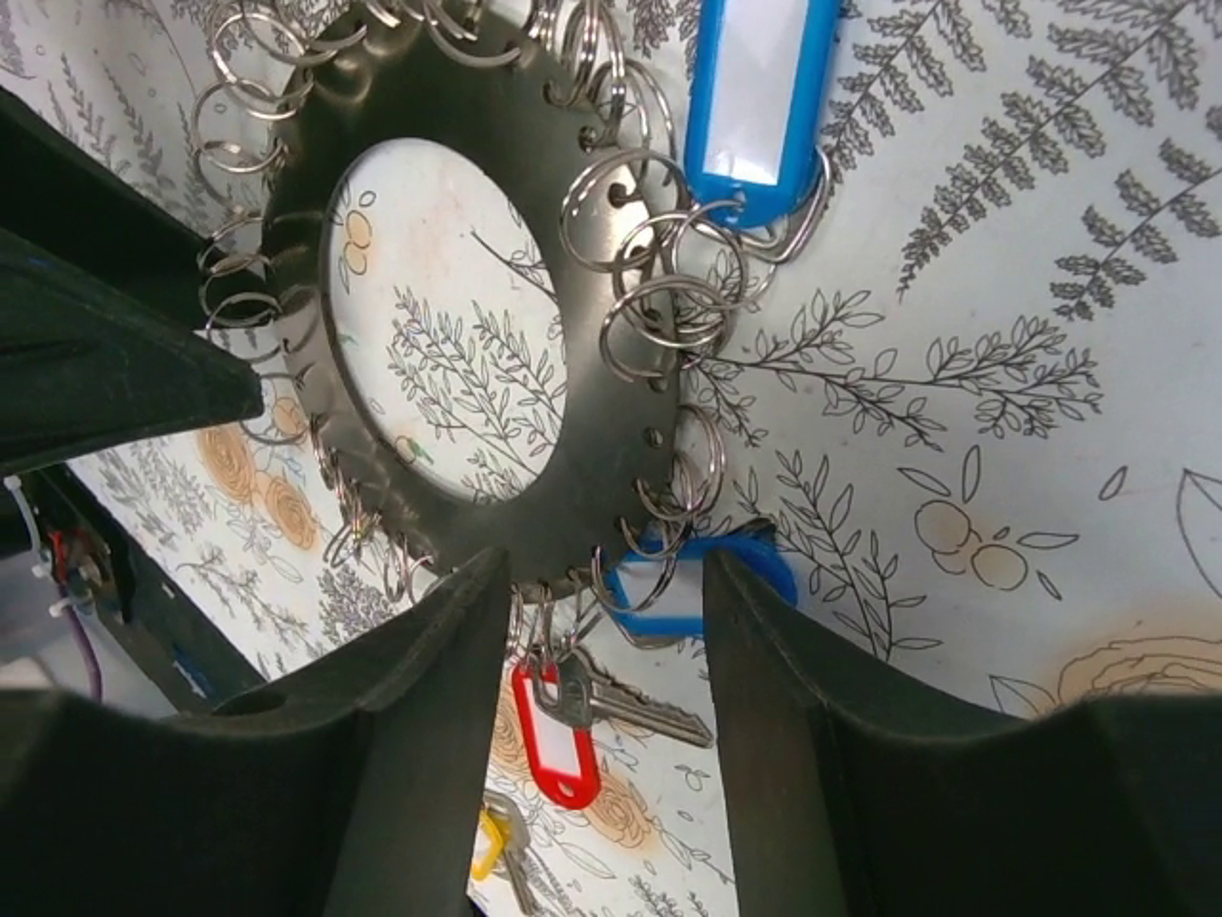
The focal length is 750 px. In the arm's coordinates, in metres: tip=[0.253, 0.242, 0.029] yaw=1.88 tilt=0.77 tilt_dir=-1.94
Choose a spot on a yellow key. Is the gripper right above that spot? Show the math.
Yellow key: at (489, 854)
Spot straight below the gripper: (646, 534)
Error right in the image ≈ -0.064 m
Error up in the image ≈ -0.150 m
Image right, in the arm's axes = (cos(yaw), sin(yaw)) = (cos(1.88), sin(1.88)) = (-0.304, 0.953)
Image up, in the arm's axes = (-sin(yaw), cos(yaw)) = (-0.953, -0.304)
Move = error right × image right + error up × image up = -0.064 × (-0.304, 0.953) + (-0.150) × (-0.953, -0.304) = (0.162, -0.015) m
New position = tip + move = (0.253, 0.242) + (0.162, -0.015) = (0.415, 0.227) m
Length of the move = √(0.162² + (-0.015)²) = 0.163 m
Lined up (within 0.02 m)? 0.163 ≥ 0.02, so no
